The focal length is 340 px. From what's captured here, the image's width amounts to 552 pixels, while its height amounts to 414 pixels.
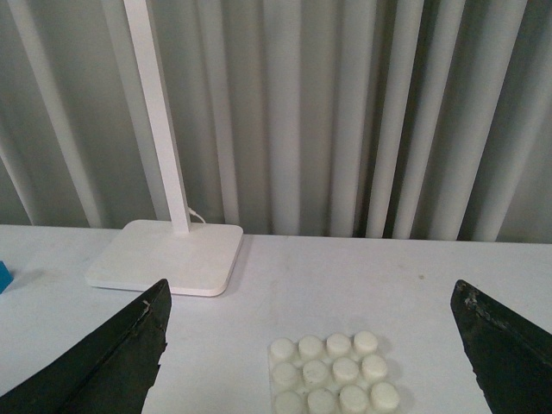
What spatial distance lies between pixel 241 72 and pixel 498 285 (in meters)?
0.49

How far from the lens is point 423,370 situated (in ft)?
1.21

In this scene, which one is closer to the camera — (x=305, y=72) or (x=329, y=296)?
(x=329, y=296)

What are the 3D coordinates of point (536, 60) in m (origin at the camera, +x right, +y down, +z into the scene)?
(0.329, -0.190, 0.430)

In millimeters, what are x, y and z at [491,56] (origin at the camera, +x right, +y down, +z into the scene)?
(270, -195, 427)

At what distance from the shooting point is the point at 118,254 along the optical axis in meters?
0.53

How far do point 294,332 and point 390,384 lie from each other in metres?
0.12

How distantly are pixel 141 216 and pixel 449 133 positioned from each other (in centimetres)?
57.7

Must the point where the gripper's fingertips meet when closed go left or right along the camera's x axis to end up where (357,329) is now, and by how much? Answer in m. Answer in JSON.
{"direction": "right", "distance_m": 0.092}

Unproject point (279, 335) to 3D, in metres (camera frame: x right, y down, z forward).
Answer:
(0.004, 0.150, 0.416)

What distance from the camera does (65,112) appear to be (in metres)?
0.56

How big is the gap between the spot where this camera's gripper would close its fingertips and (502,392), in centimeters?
5.4

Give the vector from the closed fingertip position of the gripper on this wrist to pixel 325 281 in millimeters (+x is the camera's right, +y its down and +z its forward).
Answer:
(63, 79, 395)

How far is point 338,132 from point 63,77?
448 millimetres

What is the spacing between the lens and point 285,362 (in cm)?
38.1

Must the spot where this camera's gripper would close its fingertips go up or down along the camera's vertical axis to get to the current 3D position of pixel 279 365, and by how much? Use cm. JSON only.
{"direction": "down", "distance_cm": 14.8}

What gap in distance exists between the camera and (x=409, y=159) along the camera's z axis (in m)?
0.53

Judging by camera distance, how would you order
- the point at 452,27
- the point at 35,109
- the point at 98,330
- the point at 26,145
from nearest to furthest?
the point at 98,330
the point at 452,27
the point at 35,109
the point at 26,145

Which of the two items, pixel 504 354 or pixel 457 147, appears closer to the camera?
pixel 504 354

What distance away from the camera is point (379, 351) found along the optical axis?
392 mm

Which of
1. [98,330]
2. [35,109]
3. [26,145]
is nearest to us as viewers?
[98,330]

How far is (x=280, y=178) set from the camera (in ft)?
1.91

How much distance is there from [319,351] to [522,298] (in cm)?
29.1

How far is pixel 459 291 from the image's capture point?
0.10m

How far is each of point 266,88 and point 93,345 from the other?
1.671ft

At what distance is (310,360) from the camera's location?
0.39 meters

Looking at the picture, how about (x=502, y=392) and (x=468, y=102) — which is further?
(x=468, y=102)
